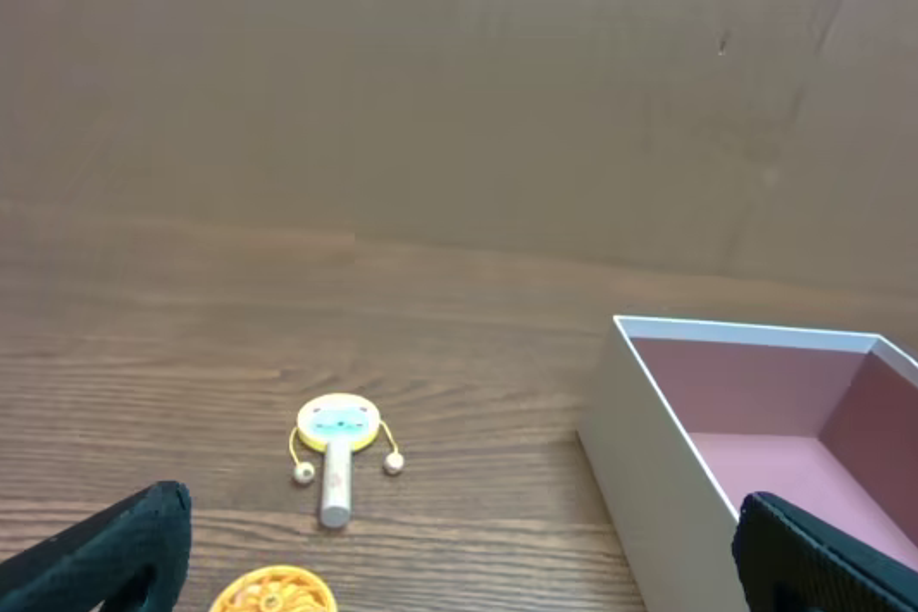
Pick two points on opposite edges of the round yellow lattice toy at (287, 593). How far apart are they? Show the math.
Physical span ~ 4.4 cm
Endpoints: (221, 593), (331, 593)
Apparent span = 331 - 221 = 110 px
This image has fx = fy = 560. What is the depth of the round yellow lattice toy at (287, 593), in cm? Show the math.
Depth = focal length * physical span / apparent span = 560 * 4.4 / 110 = 22.4 cm
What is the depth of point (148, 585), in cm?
8.3
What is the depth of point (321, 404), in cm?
35.0
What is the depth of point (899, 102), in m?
0.571
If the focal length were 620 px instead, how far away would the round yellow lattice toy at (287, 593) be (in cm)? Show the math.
Depth = focal length * physical span / apparent span = 620 * 4.4 / 110 = 24.8 cm
